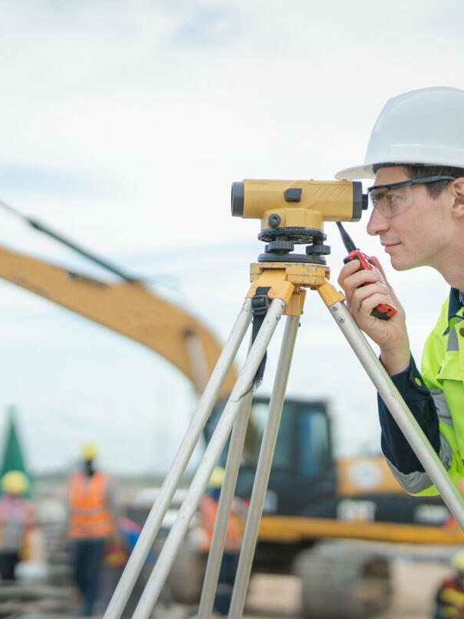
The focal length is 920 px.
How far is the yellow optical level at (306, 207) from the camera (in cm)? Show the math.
Edges: (231, 204), (366, 204)
Actual size ~ 32.2 cm
Size in pixels = 366 - 231 = 135 px
Distance = focal length * actual size / size in pixels = 920 * 32.2 / 135 = 219.4 cm
